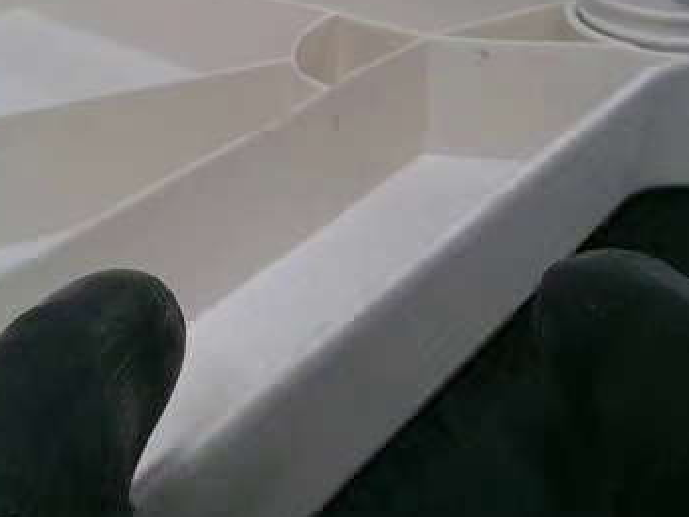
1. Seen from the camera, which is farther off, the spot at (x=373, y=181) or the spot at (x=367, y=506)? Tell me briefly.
The spot at (x=373, y=181), by depth.
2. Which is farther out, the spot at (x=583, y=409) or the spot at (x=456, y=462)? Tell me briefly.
Looks like the spot at (x=456, y=462).
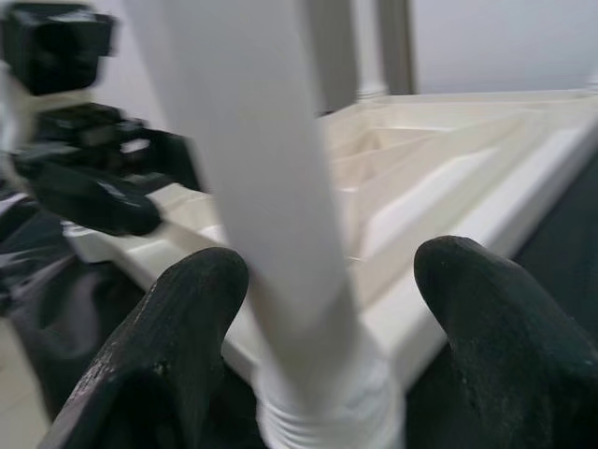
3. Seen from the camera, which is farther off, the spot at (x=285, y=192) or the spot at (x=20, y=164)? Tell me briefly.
The spot at (x=20, y=164), by depth.
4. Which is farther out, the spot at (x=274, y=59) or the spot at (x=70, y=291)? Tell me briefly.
Looks like the spot at (x=70, y=291).
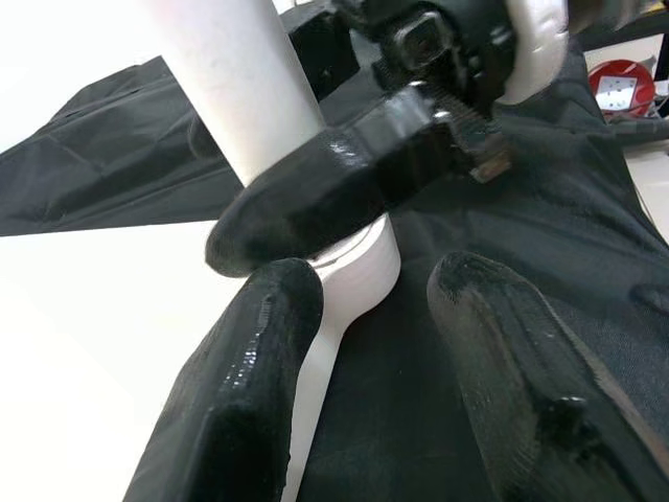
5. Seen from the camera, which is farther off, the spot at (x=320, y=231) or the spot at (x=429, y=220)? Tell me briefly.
The spot at (x=429, y=220), by depth.
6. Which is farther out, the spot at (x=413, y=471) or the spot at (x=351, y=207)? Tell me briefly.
Looks like the spot at (x=413, y=471).
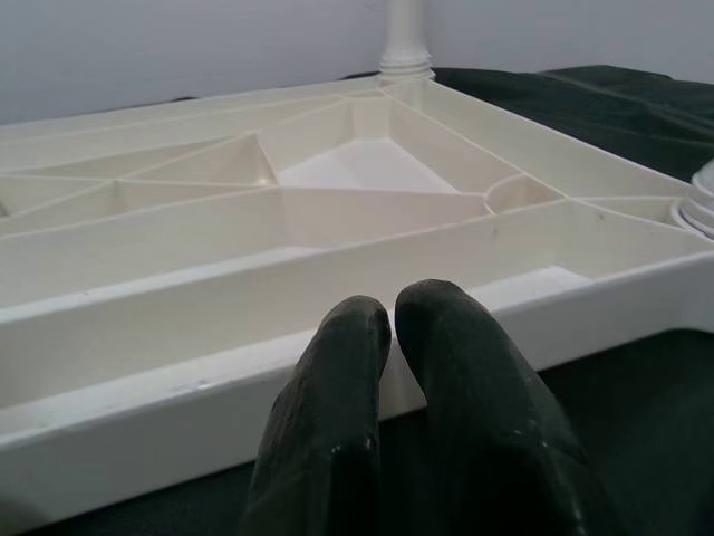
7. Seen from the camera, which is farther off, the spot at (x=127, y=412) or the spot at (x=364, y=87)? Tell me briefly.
The spot at (x=364, y=87), by depth.
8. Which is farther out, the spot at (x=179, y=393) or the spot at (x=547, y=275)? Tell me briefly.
Looks like the spot at (x=547, y=275).
